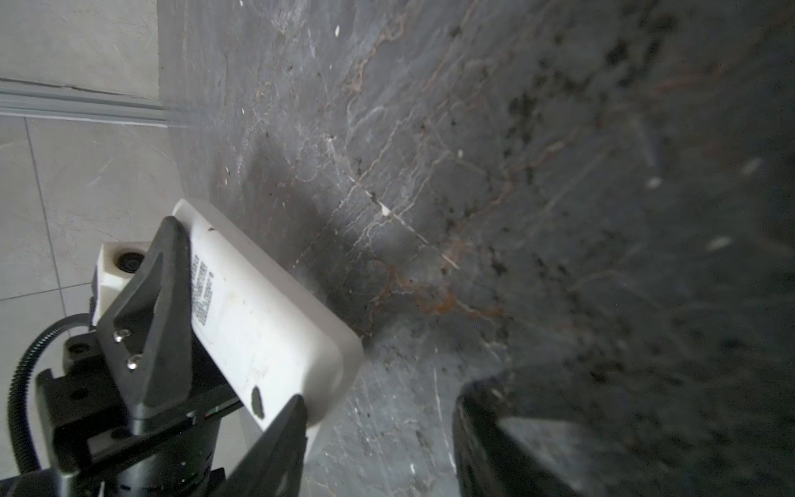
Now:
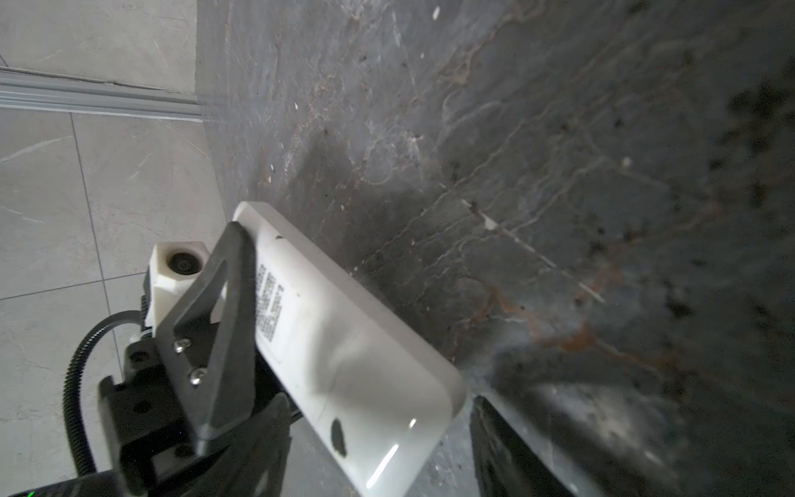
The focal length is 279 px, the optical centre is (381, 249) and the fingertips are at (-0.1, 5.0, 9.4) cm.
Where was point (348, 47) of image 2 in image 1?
[278, 58]
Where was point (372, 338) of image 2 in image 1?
[283, 312]
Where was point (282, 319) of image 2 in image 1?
[212, 303]
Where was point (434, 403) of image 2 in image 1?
[329, 360]
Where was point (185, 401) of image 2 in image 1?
[121, 385]
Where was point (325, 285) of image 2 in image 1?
[247, 269]
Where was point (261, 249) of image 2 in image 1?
[195, 241]
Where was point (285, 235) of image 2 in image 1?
[216, 227]
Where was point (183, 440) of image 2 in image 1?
[121, 424]
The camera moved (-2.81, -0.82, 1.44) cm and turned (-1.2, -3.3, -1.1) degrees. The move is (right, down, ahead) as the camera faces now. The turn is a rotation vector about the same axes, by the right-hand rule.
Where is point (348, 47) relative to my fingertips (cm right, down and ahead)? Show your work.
Match in image 1: (278, 58)
Lens distortion: small
Corrected for the turn = (278, 58) rotated by (1.2, 3.3, 1.1) degrees = (298, 51)
Parallax in x = 298 - 348 = -50 px
Pixels from centre = 298 - 381 = -83 px
Depth = (focal length * move right - pixels from centre * move ahead) / parallax = (279 * (-2.81) - (-83) * 1.44) / (-50) = (-783.99 - (-119.52)) / (-50) = -664.47 / (-50) = 13.3 cm
Right of the camera ~ -1.6 cm
Down from the camera ~ -9.0 cm
Offset = (right, down, depth) - fingertips = (-1.6, -9.0, 13.3) - (-0.1, 5.0, 9.4) = (-1.5, -14.0, 3.9) cm
Between the fingers? no
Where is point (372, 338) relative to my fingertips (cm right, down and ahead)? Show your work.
Match in image 1: (283, 312)
Lens distortion: small
Corrected for the turn = (283, 312) rotated by (1.2, 3.3, 1.1) degrees = (300, 303)
Parallax in x = 300 - 372 = -72 px
Pixels from centre = 300 - 381 = -81 px
Depth = (focal length * move right - pixels from centre * move ahead) / parallax = (279 * (-2.81) - (-81) * 1.44) / (-72) = (-783.99 - (-116.64)) / (-72) = -667.35 / (-72) = 9.3 cm
Right of the camera ~ -0.3 cm
Down from the camera ~ 2.8 cm
Offset = (right, down, depth) - fingertips = (-0.3, 2.8, 9.3) - (-0.1, 5.0, 9.4) = (-0.2, -2.2, -0.1) cm
Between the fingers? no
